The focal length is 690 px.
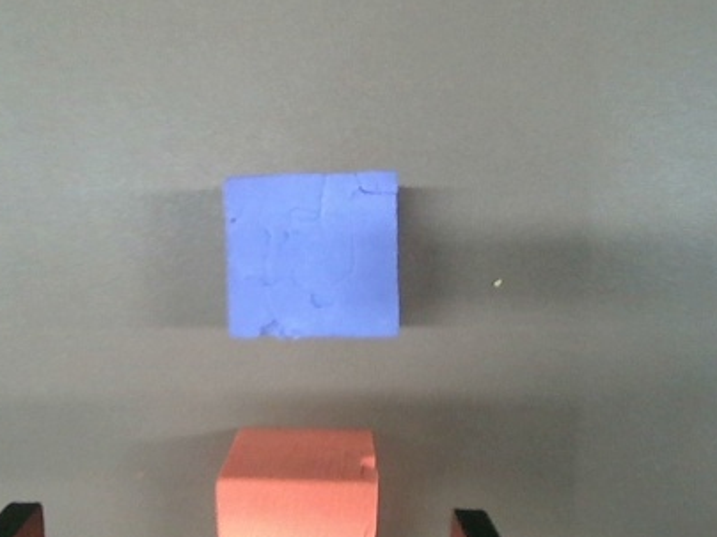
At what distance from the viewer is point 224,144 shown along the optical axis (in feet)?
0.98

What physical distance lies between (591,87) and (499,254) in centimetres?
8.0

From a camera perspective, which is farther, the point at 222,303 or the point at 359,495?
the point at 222,303

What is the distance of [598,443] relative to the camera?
0.32 meters

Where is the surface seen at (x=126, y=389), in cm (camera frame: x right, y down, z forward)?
(-10.6, 5.5, 30.5)

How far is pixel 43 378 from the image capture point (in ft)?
0.99

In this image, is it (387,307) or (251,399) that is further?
(251,399)

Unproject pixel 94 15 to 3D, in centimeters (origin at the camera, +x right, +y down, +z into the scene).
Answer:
(-11.5, -11.1, 29.2)

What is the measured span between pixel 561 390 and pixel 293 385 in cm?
11.9

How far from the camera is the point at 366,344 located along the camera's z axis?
1.010ft

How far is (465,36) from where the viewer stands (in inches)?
11.78

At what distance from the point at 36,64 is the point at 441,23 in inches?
6.96

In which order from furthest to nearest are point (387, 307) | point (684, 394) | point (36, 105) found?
point (684, 394) > point (36, 105) > point (387, 307)

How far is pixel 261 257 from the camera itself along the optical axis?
0.24 meters

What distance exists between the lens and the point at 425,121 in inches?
11.86

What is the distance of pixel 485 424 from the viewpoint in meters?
0.31

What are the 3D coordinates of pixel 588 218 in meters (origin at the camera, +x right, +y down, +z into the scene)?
(0.098, -0.021, 0.307)

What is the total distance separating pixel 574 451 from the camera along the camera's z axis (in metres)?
0.31

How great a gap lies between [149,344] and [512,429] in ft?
0.55

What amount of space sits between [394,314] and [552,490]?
13.0 centimetres

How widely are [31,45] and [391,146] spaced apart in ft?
0.54

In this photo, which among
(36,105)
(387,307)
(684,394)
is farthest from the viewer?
(684,394)

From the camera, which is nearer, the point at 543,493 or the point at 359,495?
the point at 359,495
